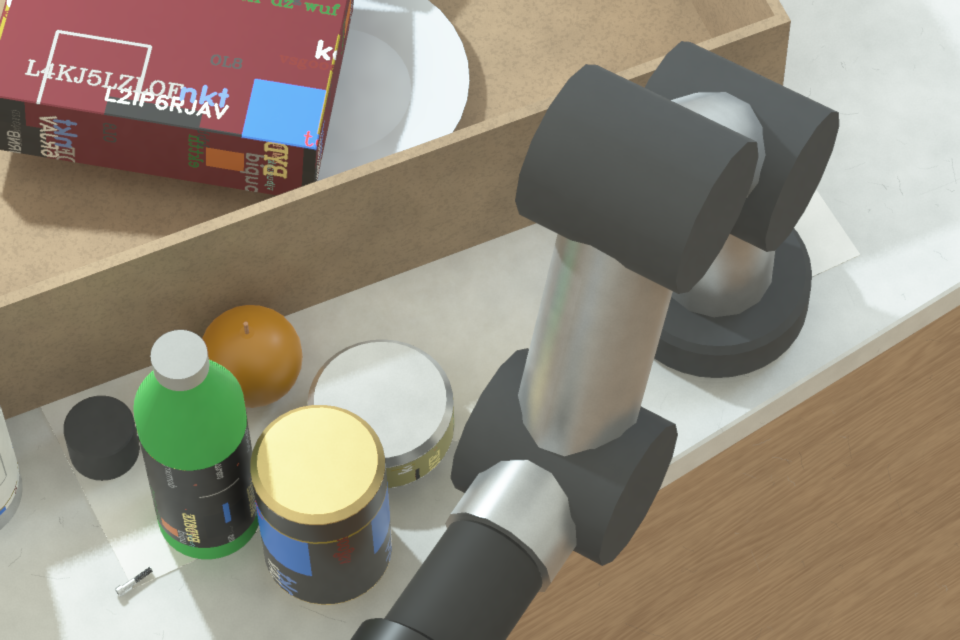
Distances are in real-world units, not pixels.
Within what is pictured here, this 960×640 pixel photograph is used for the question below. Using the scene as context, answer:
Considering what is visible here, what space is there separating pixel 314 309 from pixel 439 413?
0.124m

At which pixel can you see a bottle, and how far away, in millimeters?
(196,449), 1712 millimeters

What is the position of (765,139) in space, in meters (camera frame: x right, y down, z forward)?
(0.155, -0.098, 1.717)

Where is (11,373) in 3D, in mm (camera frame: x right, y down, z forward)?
(-271, 31, 1834)

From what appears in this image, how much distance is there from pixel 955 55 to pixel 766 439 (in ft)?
2.359

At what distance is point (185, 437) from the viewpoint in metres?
1.707

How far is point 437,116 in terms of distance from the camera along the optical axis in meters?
1.959

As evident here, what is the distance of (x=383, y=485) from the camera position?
5.699ft

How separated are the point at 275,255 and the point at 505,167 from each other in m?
0.146

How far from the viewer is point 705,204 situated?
5.157ft

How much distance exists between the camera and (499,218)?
1.914 meters

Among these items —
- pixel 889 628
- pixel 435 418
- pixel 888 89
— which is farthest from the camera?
pixel 889 628

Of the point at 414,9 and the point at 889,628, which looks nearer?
the point at 414,9

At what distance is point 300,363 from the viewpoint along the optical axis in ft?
6.083

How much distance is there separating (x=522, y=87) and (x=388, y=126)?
0.292 feet

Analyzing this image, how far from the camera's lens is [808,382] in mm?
1886

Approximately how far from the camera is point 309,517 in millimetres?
1716

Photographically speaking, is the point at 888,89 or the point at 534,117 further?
the point at 888,89
